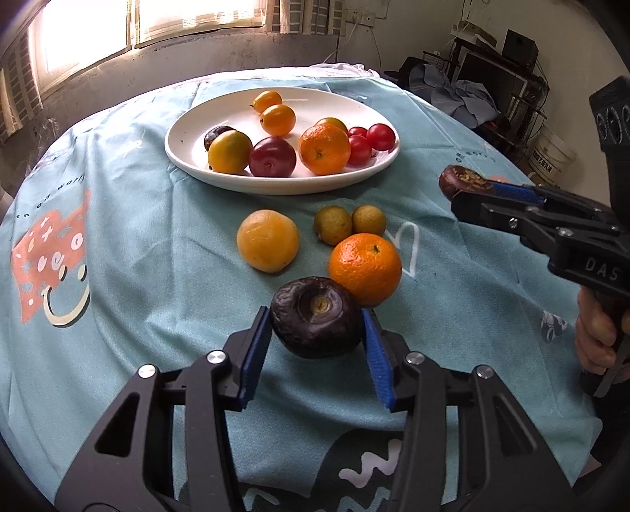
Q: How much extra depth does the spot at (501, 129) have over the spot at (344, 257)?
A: About 22.3 inches
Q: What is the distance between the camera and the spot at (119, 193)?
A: About 6.8 inches
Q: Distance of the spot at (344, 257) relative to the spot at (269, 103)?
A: About 10.0 inches
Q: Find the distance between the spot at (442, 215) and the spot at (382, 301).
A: About 4.2 inches
